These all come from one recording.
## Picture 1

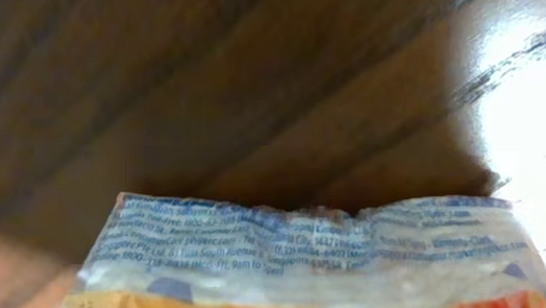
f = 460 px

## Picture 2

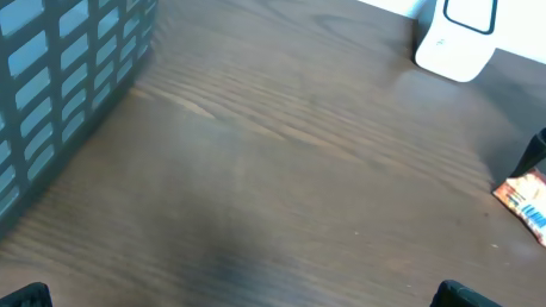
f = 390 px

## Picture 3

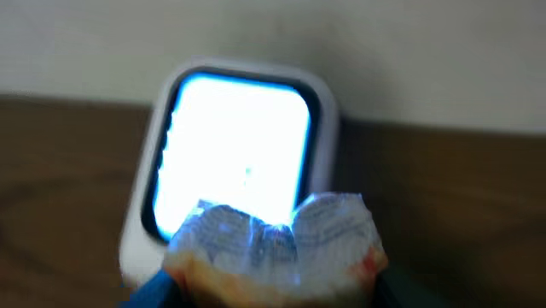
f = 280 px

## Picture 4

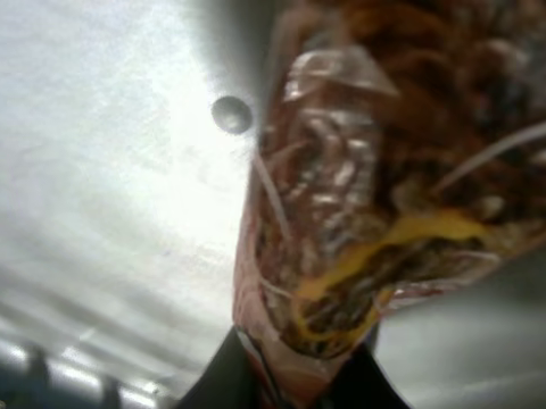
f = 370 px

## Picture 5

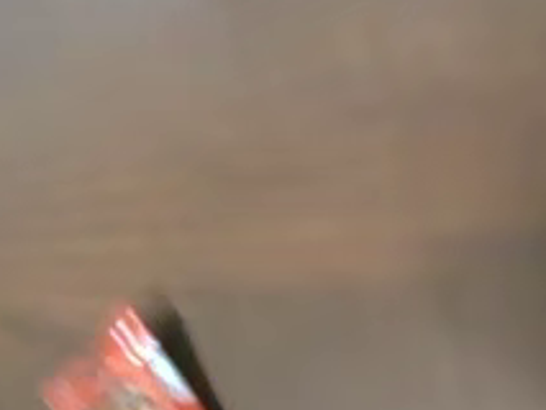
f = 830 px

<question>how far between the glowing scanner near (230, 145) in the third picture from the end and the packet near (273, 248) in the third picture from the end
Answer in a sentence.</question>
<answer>The distance of the glowing scanner near (230, 145) in the third picture from the end from the packet near (273, 248) in the third picture from the end is about 6.0 cm.</answer>
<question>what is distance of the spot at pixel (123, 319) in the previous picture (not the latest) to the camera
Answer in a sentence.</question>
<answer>The scene depth at the spot at pixel (123, 319) in the previous picture (not the latest) is 12.2 cm.</answer>
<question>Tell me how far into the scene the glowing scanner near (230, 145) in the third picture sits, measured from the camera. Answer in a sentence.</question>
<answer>In camera coordinates, the glowing scanner near (230, 145) in the third picture has a depth of 11.8 cm.</answer>
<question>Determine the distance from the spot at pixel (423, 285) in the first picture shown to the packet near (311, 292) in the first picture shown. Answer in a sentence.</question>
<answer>The packet near (311, 292) in the first picture shown lies at a distance from the spot at pixel (423, 285) in the first picture shown of about 1.6 cm.</answer>
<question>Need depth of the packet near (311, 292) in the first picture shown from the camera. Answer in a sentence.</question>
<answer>Measured from the camera, the packet near (311, 292) in the first picture shown is 6.4 cm away.</answer>
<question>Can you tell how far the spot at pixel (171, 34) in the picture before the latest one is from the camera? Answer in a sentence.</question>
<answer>The range from the camera to the spot at pixel (171, 34) in the picture before the latest one is 5.1 cm.</answer>
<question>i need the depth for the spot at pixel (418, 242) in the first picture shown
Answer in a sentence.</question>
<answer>The range from the camera to the spot at pixel (418, 242) in the first picture shown is 7.1 cm.</answer>
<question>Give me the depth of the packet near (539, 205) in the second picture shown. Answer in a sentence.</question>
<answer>Looking through the camera, the packet near (539, 205) in the second picture shown is about 39.4 cm away.</answer>
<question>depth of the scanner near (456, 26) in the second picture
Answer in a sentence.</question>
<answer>The distance from the camera to the scanner near (456, 26) in the second picture is 48.9 cm.</answer>
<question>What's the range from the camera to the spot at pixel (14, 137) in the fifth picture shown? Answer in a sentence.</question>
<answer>From the lens, the spot at pixel (14, 137) in the fifth picture shown is about 40.1 cm away.</answer>
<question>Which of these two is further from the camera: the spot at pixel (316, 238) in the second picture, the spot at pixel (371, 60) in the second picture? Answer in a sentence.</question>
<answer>When the spot at pixel (316, 238) in the second picture and the spot at pixel (371, 60) in the second picture are compared by camera distance, the farther is the spot at pixel (371, 60) in the second picture.</answer>
